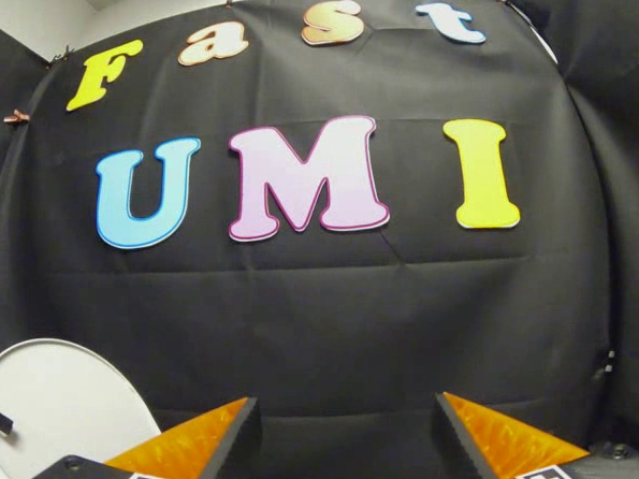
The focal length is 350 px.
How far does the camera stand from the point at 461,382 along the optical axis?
678 mm

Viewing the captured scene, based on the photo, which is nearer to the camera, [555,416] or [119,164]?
[555,416]

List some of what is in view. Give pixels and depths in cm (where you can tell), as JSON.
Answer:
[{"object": "black cloth wall", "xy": [337, 331], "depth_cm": 73.5}, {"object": "white oval toilet lid", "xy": [64, 406]}]

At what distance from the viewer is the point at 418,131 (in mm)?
817

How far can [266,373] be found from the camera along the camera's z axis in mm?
731

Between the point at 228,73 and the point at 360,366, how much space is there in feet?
3.265

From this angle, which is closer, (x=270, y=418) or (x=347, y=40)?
(x=270, y=418)

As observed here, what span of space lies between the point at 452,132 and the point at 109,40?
1.516 m

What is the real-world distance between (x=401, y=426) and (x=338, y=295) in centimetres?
37.9

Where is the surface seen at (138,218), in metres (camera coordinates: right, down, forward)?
(-0.486, -0.070, 0.854)

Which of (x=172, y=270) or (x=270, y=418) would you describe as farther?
(x=172, y=270)

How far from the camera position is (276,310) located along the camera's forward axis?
760mm

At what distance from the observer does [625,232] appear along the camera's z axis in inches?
24.89

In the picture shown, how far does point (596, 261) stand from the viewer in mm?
689

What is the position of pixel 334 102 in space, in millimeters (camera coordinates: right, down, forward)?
(33, -413, 861)

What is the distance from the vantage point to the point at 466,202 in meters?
0.764

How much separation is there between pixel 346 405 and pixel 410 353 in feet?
0.646

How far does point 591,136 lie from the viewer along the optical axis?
0.735 m
